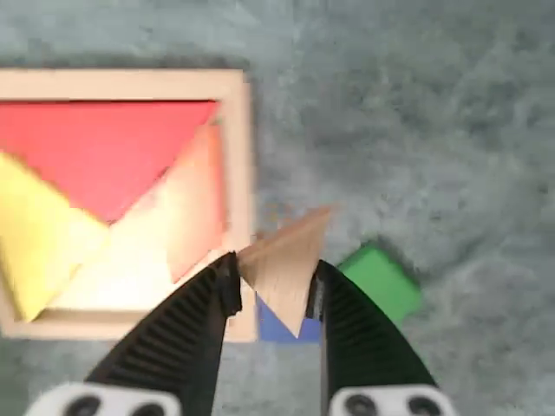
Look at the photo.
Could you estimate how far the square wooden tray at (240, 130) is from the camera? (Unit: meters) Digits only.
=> 0.143
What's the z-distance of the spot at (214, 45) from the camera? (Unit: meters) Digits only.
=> 0.139
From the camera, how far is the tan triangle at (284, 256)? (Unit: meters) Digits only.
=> 0.122
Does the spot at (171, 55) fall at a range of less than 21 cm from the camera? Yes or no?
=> yes
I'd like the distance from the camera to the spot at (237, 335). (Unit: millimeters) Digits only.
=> 181
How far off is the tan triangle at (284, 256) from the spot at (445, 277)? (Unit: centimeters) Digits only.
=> 9.0
